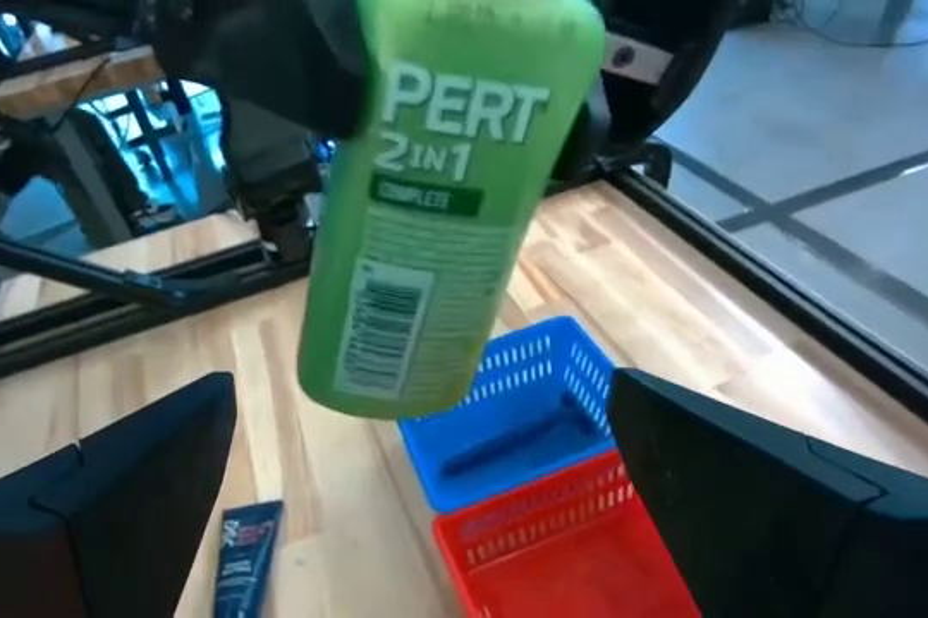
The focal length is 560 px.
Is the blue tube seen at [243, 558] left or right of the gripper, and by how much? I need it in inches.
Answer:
4.1 to the left
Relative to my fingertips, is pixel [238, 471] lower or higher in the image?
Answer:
lower
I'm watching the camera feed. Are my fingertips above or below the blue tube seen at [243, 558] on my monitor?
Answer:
above
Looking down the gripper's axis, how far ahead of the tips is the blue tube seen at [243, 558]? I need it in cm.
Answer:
19.4
